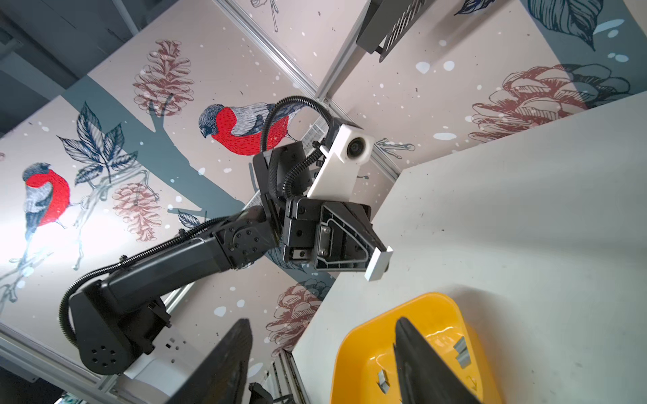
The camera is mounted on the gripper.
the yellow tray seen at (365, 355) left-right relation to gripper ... right
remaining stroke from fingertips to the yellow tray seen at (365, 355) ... 19.5 cm
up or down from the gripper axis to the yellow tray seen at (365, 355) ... down
